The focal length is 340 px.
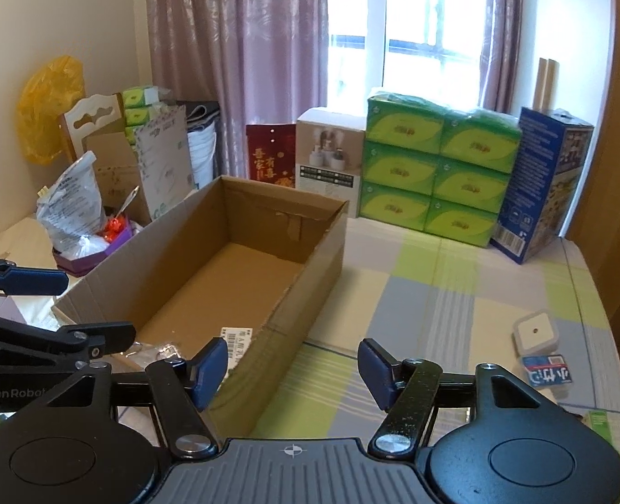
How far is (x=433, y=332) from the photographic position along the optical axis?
0.438m

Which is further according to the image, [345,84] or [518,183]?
[345,84]

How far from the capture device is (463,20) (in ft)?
3.814

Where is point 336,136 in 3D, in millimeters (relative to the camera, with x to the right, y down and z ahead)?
(48, -206, 584)

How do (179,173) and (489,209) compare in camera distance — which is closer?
(489,209)

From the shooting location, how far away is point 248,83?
1477 millimetres

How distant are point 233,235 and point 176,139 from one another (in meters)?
0.916

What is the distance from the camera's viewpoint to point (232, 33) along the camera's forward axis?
1.340 m

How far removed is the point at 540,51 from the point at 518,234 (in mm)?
779

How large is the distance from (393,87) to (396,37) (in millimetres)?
260

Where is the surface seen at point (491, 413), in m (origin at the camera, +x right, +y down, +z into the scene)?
(0.041, 0.035, 0.062)

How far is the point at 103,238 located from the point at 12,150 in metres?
0.764

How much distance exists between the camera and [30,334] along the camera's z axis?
0.102 metres

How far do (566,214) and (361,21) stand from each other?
4.261ft

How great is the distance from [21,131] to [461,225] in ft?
5.410

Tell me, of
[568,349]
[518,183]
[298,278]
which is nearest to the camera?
[298,278]

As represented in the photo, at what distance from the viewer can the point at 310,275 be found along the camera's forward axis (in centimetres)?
36.5

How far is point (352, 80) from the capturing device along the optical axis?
60.80 inches

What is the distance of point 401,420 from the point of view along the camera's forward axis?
0.065 m

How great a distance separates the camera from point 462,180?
54.1cm

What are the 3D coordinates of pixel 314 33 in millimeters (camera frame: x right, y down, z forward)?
(30, -964, 1278)

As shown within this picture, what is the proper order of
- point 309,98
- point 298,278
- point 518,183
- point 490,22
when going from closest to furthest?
point 298,278 → point 518,183 → point 490,22 → point 309,98

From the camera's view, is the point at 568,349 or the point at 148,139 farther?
the point at 148,139
